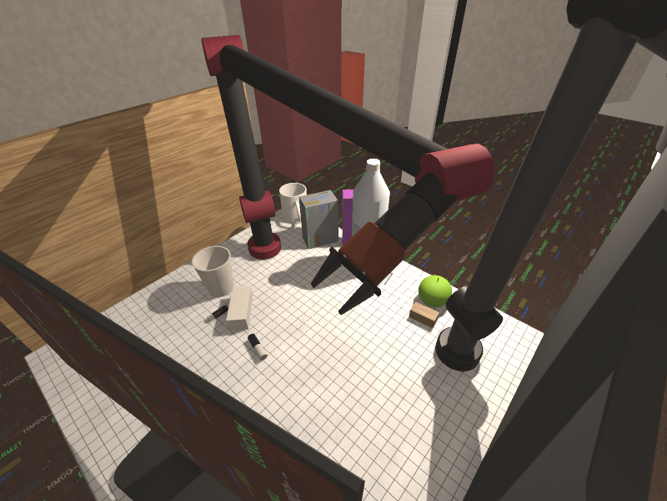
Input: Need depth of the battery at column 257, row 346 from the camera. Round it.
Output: Along the camera's viewing axis, the battery at column 257, row 346 is 75 centimeters out.
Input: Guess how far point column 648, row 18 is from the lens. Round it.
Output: The camera depth at point column 648, row 18 is 33 centimeters.
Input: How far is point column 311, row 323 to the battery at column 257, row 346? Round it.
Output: The real-world distance between point column 311, row 323 and the battery at column 257, row 346 is approximately 14 centimeters.
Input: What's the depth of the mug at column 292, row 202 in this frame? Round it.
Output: Relative to the camera, the mug at column 292, row 202 sits at a depth of 106 centimeters.
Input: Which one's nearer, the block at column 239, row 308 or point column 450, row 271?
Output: From the camera's viewpoint, the closer of the block at column 239, row 308 and point column 450, row 271 is the block at column 239, row 308.
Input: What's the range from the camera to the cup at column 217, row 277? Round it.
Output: The cup at column 217, row 277 has a depth from the camera of 82 centimeters.
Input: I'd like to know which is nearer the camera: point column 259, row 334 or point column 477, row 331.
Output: For point column 259, row 334 versus point column 477, row 331, closer to the camera is point column 477, row 331.
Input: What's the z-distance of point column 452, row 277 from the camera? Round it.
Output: From the viewpoint of this photo, point column 452, row 277 is 196 centimeters away.
